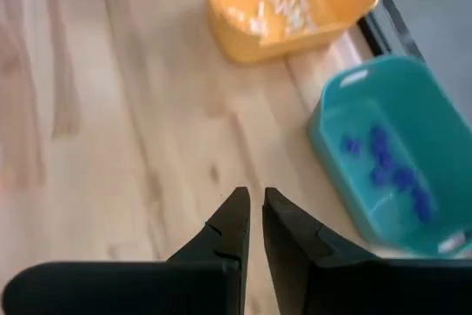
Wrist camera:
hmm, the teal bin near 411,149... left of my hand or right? right
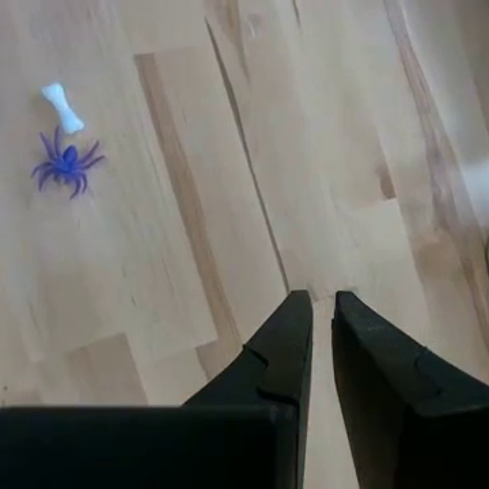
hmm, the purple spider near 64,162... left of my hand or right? left
